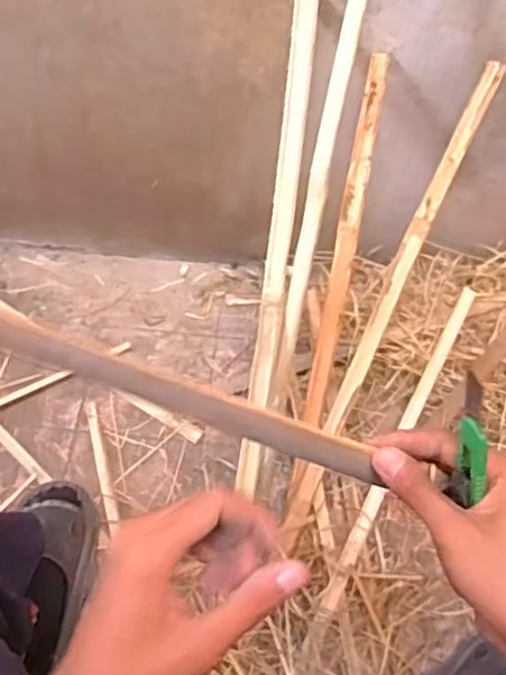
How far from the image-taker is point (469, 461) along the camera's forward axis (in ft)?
1.344

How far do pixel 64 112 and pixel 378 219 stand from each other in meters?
0.501

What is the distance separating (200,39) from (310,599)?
2.410 ft

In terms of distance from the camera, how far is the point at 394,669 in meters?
0.903

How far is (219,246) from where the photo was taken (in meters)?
1.234

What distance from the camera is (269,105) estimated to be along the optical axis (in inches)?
38.14

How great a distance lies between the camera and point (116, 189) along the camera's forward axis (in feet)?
3.778

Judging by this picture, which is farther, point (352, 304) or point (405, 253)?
point (352, 304)

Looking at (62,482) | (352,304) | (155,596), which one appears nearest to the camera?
(155,596)

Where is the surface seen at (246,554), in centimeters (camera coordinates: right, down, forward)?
(-0.4, 12.2, 39.2)

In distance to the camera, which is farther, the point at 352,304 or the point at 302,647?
the point at 352,304

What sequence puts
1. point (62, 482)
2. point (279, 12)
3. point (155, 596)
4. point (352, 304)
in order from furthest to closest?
1. point (352, 304)
2. point (62, 482)
3. point (279, 12)
4. point (155, 596)

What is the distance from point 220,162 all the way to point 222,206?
90 mm

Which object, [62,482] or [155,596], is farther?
[62,482]

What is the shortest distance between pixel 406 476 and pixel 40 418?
81.8 centimetres

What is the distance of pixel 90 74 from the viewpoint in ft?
3.173

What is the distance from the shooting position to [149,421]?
1.111m

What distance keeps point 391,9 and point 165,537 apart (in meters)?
0.707

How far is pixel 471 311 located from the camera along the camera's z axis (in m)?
1.120

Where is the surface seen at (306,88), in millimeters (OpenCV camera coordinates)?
(64, -293, 845)

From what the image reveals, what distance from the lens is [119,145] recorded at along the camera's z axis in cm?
107.0

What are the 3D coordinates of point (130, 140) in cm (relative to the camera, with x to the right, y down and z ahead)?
(-18.0, -28.8, 105.8)

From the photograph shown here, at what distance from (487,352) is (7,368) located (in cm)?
77.0
